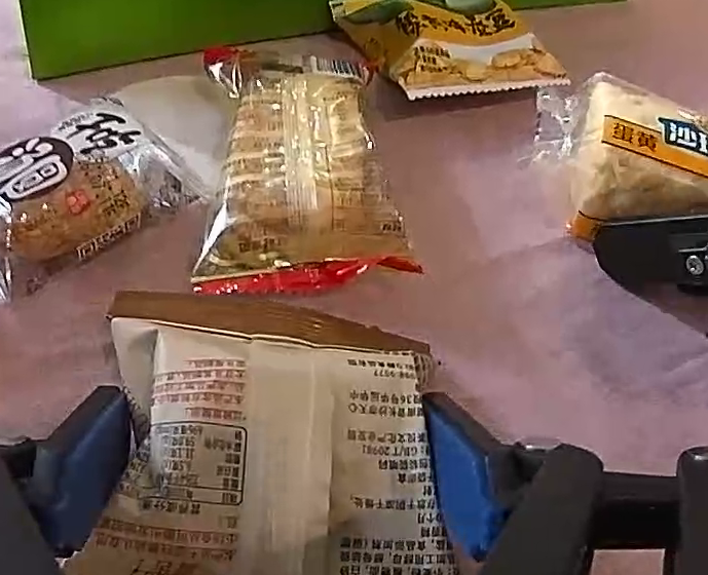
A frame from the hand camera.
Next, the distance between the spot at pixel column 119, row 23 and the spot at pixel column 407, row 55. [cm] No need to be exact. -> 10 cm
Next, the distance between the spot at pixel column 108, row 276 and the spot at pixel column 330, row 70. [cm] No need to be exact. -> 9 cm
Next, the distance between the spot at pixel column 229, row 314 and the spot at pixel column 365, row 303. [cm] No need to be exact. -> 5 cm
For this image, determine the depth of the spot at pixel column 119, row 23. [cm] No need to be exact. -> 25 cm
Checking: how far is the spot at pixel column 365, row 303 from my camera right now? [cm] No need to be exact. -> 20 cm
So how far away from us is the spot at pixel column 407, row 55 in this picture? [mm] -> 250 mm
